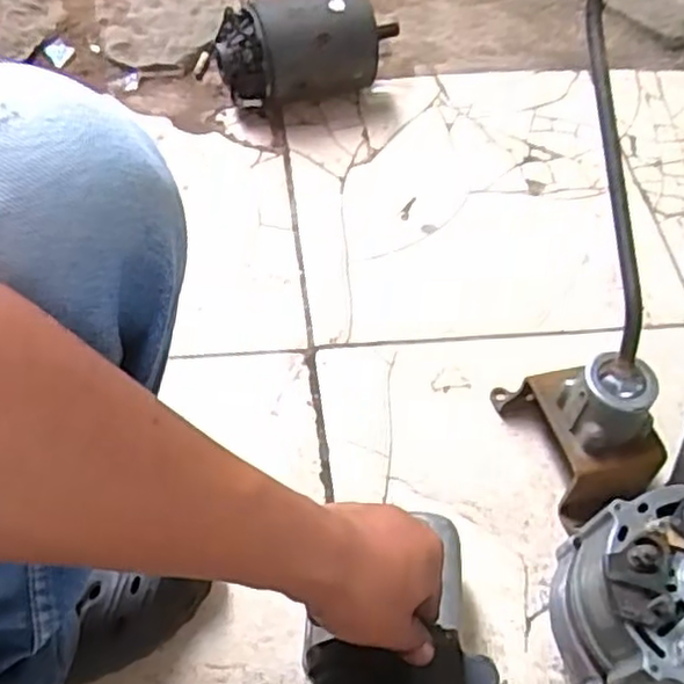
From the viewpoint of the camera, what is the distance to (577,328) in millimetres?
747

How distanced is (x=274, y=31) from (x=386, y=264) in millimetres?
278

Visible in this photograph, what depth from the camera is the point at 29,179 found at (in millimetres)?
257

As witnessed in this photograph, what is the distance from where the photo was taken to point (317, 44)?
0.82 metres

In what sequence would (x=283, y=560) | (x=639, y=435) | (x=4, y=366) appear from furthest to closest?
(x=639, y=435)
(x=283, y=560)
(x=4, y=366)

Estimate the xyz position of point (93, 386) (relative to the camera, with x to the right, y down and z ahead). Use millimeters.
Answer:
(-82, 15, 245)

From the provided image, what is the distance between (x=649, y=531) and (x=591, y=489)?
5.68 inches

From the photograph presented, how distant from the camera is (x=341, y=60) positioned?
0.81m

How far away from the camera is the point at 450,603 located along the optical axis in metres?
0.53

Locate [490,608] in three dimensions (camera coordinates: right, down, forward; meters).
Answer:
(0.119, 0.214, 0.602)

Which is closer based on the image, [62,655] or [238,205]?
[62,655]

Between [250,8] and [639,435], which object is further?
[250,8]

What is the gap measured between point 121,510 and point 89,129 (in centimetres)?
13.5

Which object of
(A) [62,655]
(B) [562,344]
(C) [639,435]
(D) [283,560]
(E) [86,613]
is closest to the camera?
(D) [283,560]

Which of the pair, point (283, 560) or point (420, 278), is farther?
point (420, 278)

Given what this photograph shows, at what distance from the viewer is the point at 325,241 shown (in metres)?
0.80

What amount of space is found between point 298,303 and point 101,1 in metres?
0.49

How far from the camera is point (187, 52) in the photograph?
2.968 feet

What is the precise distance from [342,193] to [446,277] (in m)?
0.16

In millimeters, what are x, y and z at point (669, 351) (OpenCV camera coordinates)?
(308, 11, 735)

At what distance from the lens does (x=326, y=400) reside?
69.9cm

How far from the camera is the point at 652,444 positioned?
24.44 inches

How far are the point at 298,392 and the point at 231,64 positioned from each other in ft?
1.24
